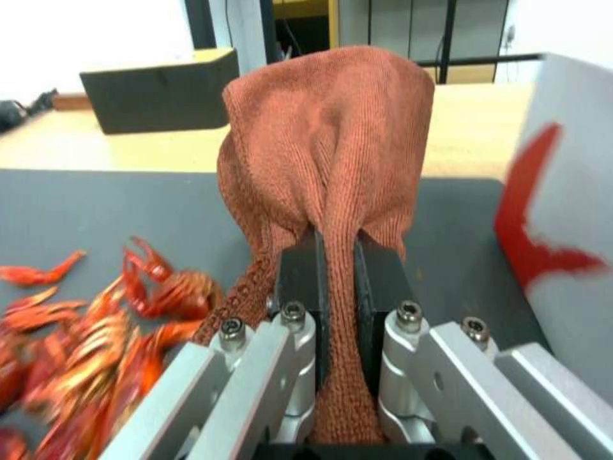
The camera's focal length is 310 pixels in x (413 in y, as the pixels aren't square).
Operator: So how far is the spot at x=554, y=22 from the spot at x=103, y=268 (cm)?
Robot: Around 289 centimetres
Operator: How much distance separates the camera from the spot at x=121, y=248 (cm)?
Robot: Around 31 centimetres
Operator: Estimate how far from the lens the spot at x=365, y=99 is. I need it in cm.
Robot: Around 15 centimetres
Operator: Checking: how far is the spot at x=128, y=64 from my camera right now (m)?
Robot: Around 0.48 metres
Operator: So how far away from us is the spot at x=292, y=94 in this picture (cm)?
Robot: Around 16 centimetres
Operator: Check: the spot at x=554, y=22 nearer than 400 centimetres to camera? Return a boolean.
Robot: True
